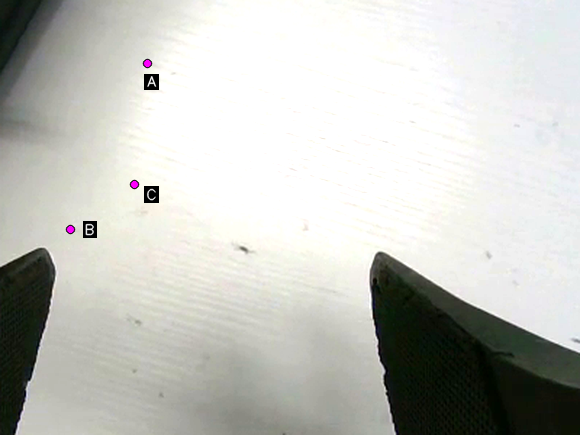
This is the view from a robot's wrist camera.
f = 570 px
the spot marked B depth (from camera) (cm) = 27
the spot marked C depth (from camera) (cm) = 27
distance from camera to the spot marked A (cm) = 27
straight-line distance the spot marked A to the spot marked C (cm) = 6
